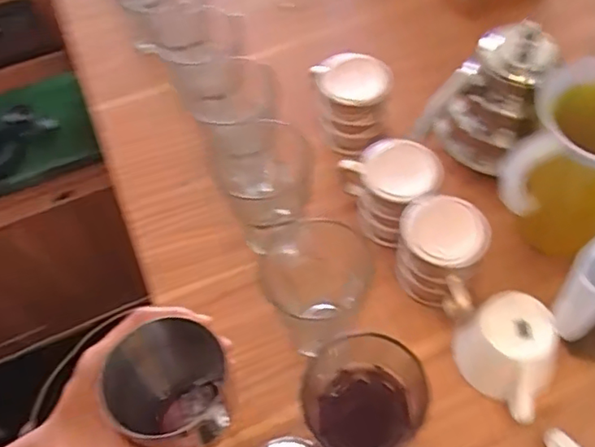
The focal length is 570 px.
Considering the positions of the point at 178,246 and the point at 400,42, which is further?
the point at 400,42

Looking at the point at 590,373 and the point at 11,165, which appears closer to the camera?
the point at 590,373

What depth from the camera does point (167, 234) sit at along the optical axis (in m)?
0.64

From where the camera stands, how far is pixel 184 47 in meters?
0.69

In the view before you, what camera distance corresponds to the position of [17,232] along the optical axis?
130.3cm

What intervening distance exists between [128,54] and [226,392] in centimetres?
49.4

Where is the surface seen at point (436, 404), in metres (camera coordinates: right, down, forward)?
(0.125, 0.162, 0.505)

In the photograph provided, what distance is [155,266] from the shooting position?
0.62 meters

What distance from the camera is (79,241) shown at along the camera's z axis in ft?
4.50

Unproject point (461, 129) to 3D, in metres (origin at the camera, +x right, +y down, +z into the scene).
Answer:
(0.181, -0.103, 0.621)

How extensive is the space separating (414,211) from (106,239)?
1.03 m

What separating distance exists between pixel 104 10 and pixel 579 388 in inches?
31.28

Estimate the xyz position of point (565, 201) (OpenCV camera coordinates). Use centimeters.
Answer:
(25.7, -2.1, 53.1)

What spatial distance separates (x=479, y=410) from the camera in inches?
19.68

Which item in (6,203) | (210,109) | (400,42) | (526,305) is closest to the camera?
(526,305)

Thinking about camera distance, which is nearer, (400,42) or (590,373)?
(590,373)

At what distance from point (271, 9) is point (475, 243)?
49.2 cm

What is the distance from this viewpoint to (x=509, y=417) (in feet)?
1.62

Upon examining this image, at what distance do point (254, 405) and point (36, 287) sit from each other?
3.581 ft

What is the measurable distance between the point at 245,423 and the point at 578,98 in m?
0.41

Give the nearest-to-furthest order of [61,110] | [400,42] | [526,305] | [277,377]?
[526,305], [277,377], [400,42], [61,110]

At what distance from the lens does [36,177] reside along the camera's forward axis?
131.8 cm

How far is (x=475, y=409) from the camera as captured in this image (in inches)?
19.69
